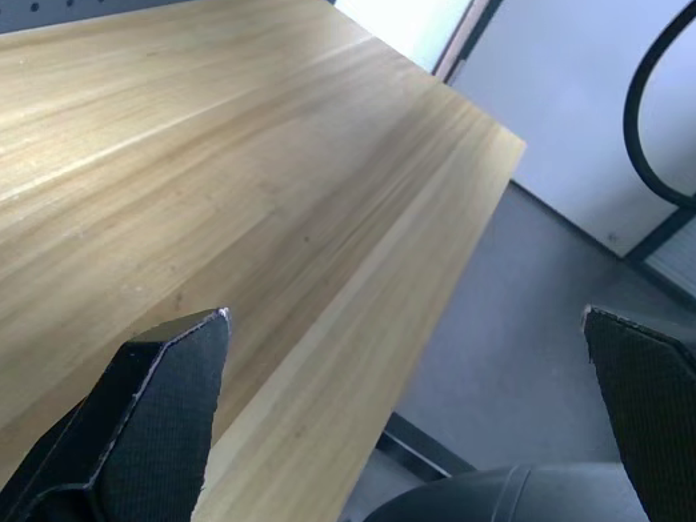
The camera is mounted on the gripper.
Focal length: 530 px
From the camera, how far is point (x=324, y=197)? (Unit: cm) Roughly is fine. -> 34
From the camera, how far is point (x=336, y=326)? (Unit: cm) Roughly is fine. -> 26
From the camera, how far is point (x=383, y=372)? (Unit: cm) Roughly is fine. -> 25
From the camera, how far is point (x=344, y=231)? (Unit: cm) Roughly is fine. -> 32
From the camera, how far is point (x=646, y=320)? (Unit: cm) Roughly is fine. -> 9
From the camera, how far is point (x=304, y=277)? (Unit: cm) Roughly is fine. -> 28
